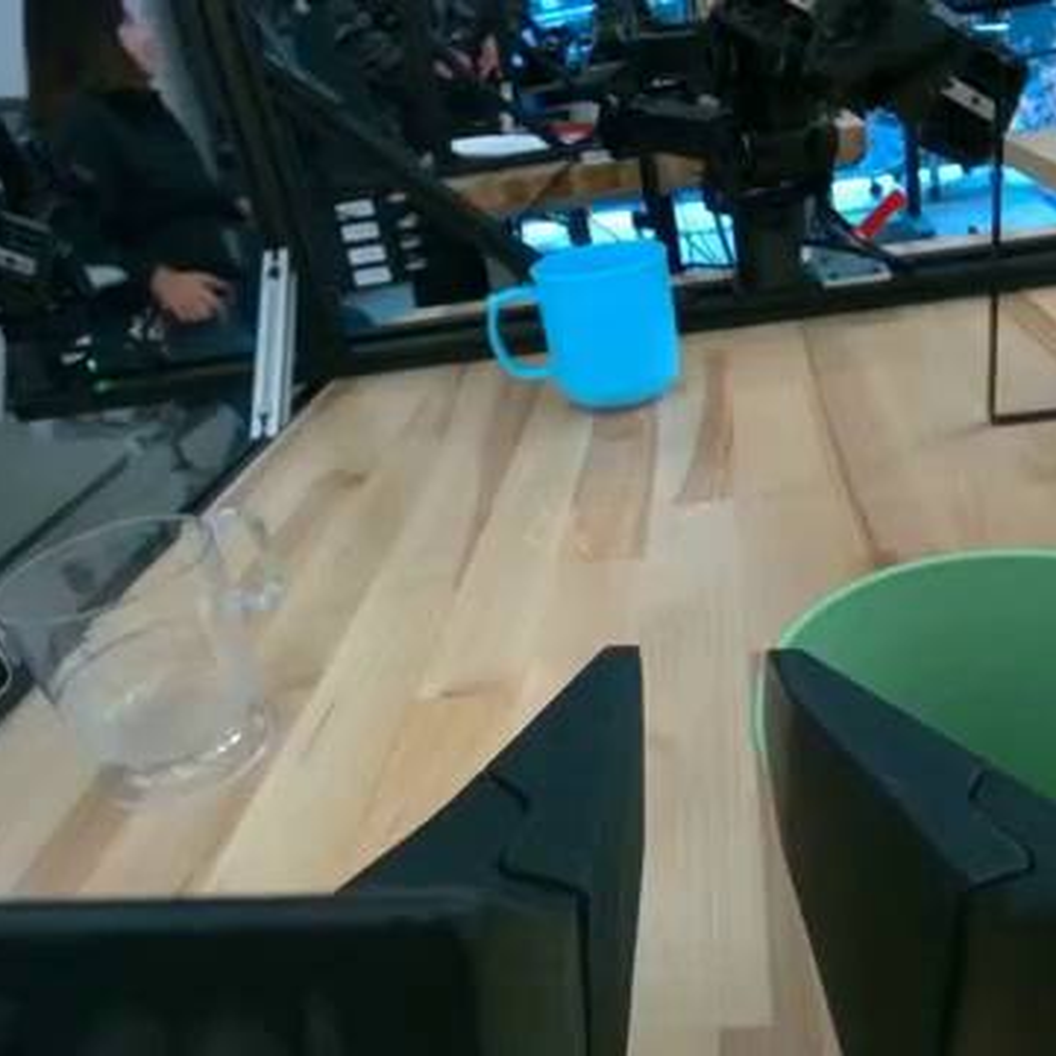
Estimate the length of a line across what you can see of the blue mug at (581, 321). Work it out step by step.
True span ≈ 10.1 cm
Edges: (573, 251), (591, 405)
Apparent span = sqrt((591 - 573)^2 + (405 - 251)^2) = 155 px
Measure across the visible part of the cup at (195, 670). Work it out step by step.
True span ≈ 10.3 cm
Edges: (97, 529), (257, 758)
Apparent span = sqrt((257 - 97)^2 + (758 - 529)^2) = 279 px
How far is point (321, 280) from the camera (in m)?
0.744
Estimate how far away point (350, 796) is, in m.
0.334
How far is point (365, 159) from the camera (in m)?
0.709
